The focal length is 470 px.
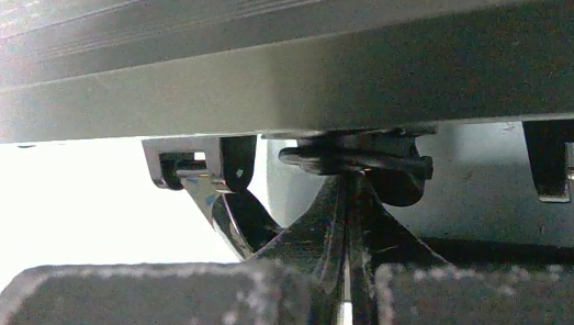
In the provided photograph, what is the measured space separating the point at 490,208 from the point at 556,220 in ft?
0.063

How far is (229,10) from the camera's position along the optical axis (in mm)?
65

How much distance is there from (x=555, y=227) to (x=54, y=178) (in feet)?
0.848

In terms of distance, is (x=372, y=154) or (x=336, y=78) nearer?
(x=336, y=78)

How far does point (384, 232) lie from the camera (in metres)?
0.095

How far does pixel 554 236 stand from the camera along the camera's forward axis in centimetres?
12.8

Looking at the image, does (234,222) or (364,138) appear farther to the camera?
(234,222)

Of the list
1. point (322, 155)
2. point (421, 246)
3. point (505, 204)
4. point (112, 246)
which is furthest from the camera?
point (112, 246)

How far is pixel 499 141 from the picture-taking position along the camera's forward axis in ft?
0.442

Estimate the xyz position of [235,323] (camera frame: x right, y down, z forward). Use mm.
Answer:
(-3, 11, 34)

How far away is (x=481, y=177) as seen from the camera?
140 mm

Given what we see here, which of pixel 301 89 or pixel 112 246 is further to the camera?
pixel 112 246

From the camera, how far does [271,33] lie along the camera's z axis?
2.41 inches

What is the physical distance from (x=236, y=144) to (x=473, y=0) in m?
0.111

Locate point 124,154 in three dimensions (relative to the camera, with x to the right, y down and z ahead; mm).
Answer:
(-79, -5, 244)

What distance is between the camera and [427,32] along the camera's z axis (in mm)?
50

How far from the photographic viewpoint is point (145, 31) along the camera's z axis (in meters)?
0.076

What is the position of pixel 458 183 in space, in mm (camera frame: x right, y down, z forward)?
(54, 7, 144)

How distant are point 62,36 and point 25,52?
0.013 metres

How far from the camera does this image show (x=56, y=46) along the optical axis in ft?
0.301

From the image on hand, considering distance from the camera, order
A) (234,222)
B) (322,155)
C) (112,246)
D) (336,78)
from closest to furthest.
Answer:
(336,78) → (322,155) → (234,222) → (112,246)

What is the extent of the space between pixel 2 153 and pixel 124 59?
282mm

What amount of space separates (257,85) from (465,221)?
10.2 cm
